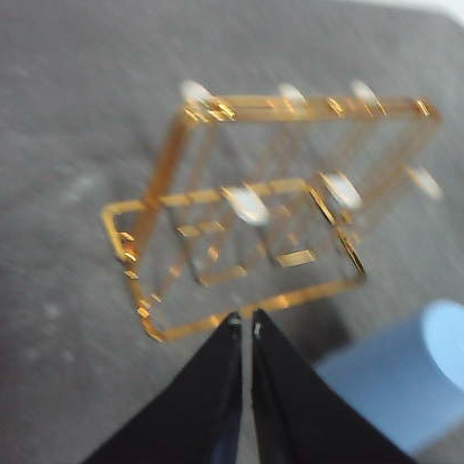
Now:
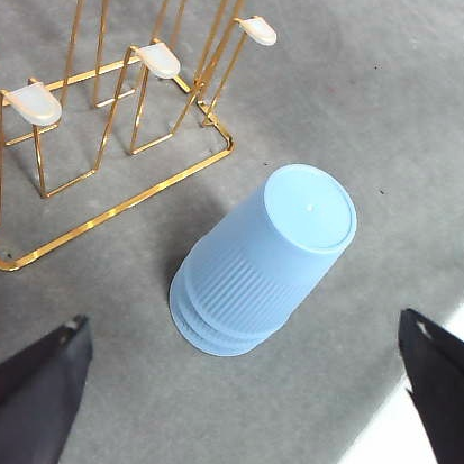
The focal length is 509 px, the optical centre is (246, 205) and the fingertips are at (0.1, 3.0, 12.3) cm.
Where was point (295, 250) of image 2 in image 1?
[447, 384]
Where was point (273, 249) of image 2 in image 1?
[423, 379]
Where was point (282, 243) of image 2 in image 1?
[436, 374]
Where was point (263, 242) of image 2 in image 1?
[414, 369]
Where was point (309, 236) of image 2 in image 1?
[463, 374]
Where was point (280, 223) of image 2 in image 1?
[435, 354]
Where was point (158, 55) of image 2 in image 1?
[341, 184]
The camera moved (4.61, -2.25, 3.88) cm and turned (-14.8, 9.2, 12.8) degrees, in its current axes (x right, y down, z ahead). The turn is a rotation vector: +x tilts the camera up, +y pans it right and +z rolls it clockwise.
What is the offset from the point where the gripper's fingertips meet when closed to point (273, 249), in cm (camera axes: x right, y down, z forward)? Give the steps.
Same point in image 1: (423, 379)
Lens distortion: small
Without the rotation = (423, 379) rotated by (14.8, -9.2, -12.8) degrees = (347, 207)
Shift in x = 347 - 273 = 74 px
Pixels from centre = 347 - 246 = 101 px
Depth = (focal length * move right - pixels from centre * move ahead) / shift = (509 * 4.61 - 101 * 3.88) / 74 = (2346.49 - 391.88) / 74 = 1954.61 / 74 = 26.4 cm
Right of the camera = (x - centre x) * depth / focal length = (273 - 246) * 26.4 / 509 = 1.4 cm
Down from the camera = (y - centre y) * depth / focal length = (249 - 205) * 26.4 / 509 = 2.3 cm
From the fingertips = (right, down, depth) - fingertips = (1.4, 2.3, 26.4) - (0.1, 3.0, 12.3) = (1.3, -0.7, 14.1) cm
Between the fingers? no
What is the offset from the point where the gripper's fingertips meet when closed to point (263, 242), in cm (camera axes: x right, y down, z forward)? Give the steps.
Same point in image 1: (414, 369)
Lens distortion: small
Without the rotation = (414, 369) rotated by (14.8, -9.2, -12.8) degrees = (338, 200)
Shift in x = 338 - 263 = 75 px
Pixels from centre = 338 - 246 = 92 px
Depth = (focal length * move right - pixels from centre * move ahead) / shift = (509 * 4.61 - 92 * 3.88) / 75 = (2346.49 - 356.96) / 75 = 1989.53 / 75 = 26.5 cm
Right of the camera = (x - centre x) * depth / focal length = (263 - 246) * 26.5 / 509 = 0.9 cm
Down from the camera = (y - centre y) * depth / focal length = (242 - 205) * 26.5 / 509 = 1.9 cm
From the fingertips = (right, down, depth) - fingertips = (0.9, 1.9, 26.5) - (0.1, 3.0, 12.3) = (0.8, -1.1, 14.2) cm
Between the fingers? no
